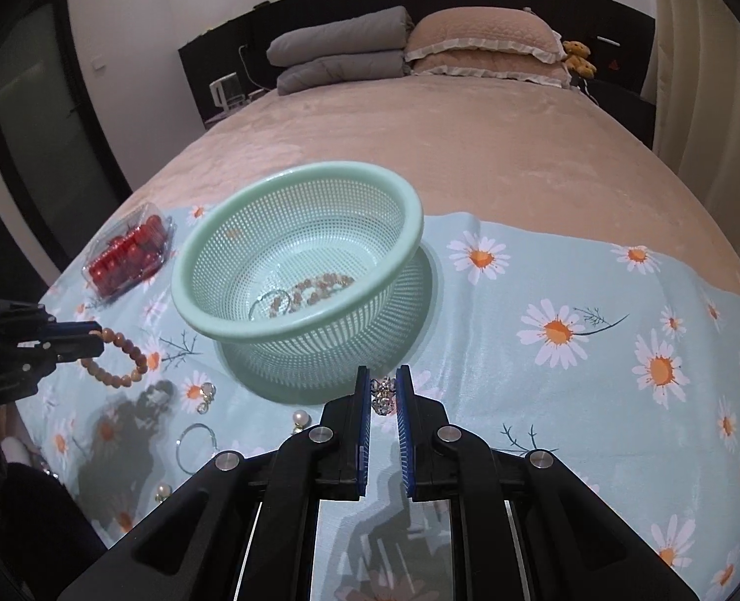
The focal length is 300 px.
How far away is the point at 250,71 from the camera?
1.41 meters

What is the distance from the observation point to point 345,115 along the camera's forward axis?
0.64 metres

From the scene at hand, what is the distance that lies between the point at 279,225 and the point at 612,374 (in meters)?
0.35

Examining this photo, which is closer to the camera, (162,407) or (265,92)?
(162,407)

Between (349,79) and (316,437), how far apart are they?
55.15 inches

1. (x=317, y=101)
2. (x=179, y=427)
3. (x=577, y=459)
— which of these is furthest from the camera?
(x=317, y=101)

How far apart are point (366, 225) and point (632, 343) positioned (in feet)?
0.91

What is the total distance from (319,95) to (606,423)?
1.20m

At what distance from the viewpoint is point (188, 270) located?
22.5 centimetres

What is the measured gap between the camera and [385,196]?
10.28 inches

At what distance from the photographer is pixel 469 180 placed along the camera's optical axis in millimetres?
360

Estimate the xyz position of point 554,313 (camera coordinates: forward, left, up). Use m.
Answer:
(0.214, -0.148, -0.010)

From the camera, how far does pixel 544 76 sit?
0.80m

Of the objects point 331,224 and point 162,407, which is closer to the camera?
point 162,407

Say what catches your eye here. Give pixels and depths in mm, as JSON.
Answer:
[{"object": "cloth", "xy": [575, 391], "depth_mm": 173}, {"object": "sparkly earring", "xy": [384, 396], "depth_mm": 209}]

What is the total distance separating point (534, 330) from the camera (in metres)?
0.21

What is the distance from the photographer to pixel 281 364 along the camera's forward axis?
238mm

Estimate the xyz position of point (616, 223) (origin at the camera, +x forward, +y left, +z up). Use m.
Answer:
(0.270, -0.297, 0.093)
